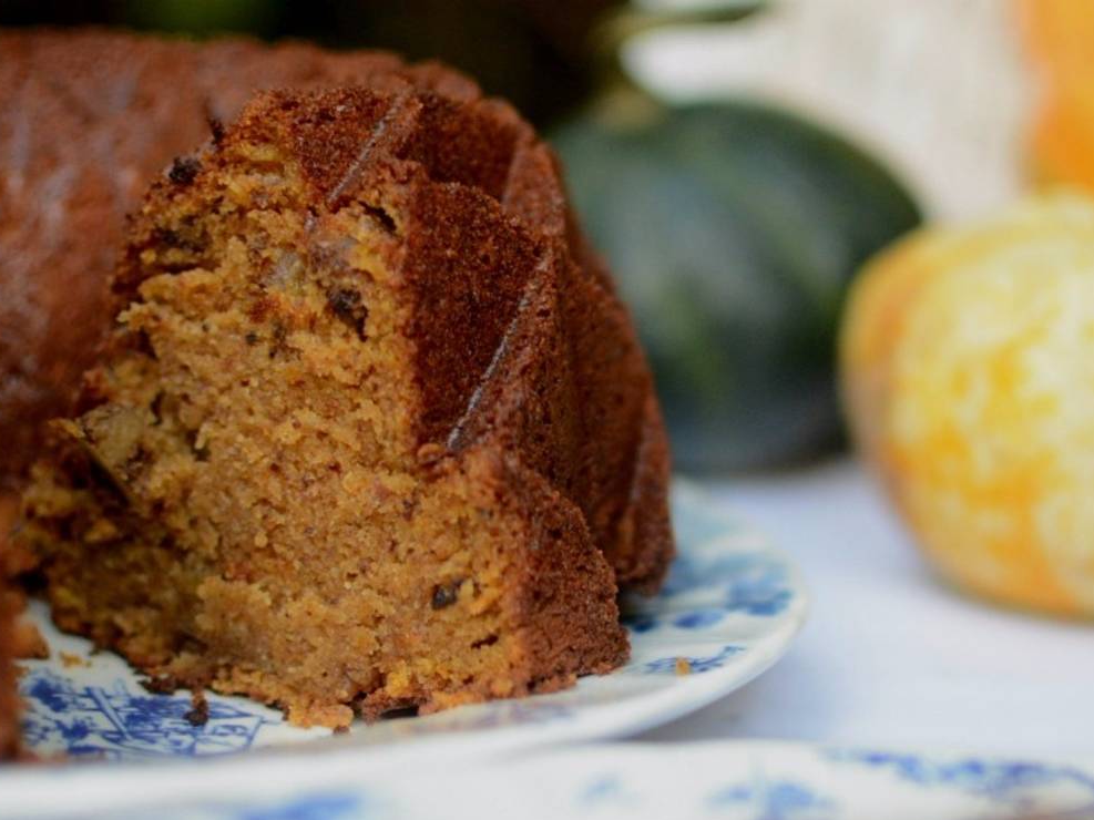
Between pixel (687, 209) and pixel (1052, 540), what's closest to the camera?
Pixel (1052, 540)
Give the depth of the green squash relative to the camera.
~49.0 centimeters
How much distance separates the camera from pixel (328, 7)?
~49.6 centimeters
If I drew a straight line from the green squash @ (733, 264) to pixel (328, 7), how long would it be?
~10.3 centimeters
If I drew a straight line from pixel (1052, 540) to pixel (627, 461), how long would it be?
~8.4 centimeters
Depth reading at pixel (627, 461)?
~35.5 centimeters
